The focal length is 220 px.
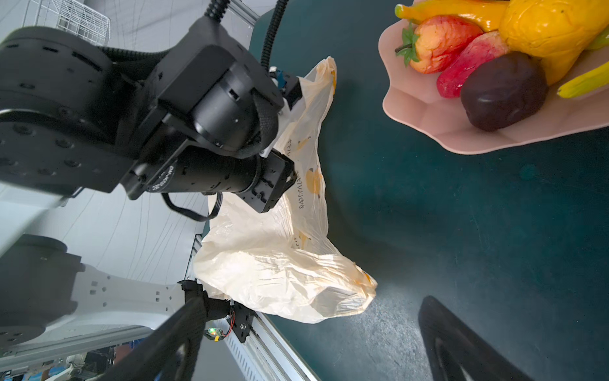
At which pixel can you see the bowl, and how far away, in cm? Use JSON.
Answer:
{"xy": [425, 120], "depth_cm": 24.6}

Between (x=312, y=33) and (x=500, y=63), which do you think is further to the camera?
(x=312, y=33)

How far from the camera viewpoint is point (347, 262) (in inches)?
8.96

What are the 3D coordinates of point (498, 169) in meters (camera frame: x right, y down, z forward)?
(0.207, -0.021, 0.230)

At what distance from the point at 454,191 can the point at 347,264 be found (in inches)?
5.99

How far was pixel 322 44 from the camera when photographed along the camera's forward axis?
1.560ft

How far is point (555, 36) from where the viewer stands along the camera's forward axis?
16.1cm

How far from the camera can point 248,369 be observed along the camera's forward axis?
0.462 metres

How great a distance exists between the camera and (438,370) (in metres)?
0.078

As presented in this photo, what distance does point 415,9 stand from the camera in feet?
0.804

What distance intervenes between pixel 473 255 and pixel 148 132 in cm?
30.9

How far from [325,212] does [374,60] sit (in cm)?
25.8

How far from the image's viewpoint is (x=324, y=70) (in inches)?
13.95

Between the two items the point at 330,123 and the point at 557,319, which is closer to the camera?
the point at 557,319

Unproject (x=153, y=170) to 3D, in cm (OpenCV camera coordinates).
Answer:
(-10.3, -1.3, 15.2)

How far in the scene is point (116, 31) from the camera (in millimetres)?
546

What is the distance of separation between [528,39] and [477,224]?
0.162m

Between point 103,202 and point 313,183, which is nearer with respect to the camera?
point 313,183
